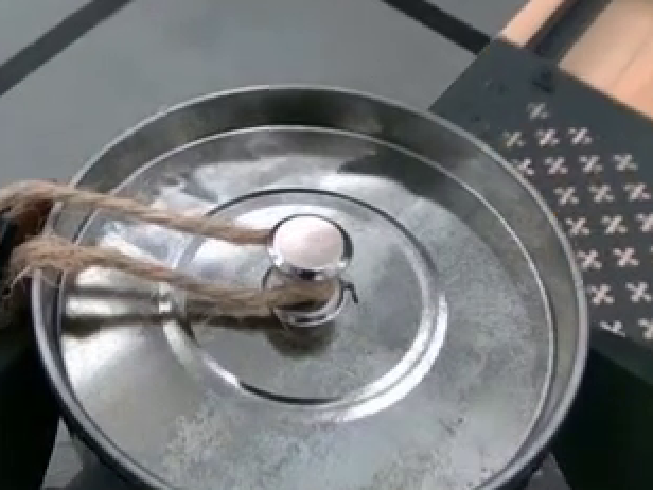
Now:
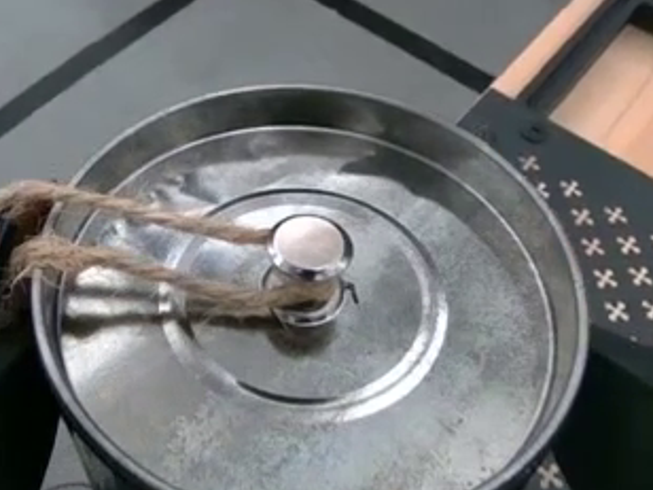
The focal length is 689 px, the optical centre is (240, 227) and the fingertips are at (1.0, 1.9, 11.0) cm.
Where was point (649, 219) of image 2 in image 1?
out of view
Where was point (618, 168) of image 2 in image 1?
[626, 116]
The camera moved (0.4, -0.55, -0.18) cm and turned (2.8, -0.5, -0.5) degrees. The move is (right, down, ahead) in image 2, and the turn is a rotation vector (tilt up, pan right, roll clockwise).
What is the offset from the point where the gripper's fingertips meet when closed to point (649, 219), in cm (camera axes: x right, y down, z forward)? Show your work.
Match in image 1: out of view, so can't triangulate
Depth ~ 22.3 cm
Right of the camera ~ 13.4 cm
Down from the camera ~ -0.3 cm
Offset = (right, down, depth) - fingertips = (13.4, -0.3, 22.3) - (1.0, 1.9, 11.0) = (12.4, -2.2, 11.3) cm
Between the fingers? no
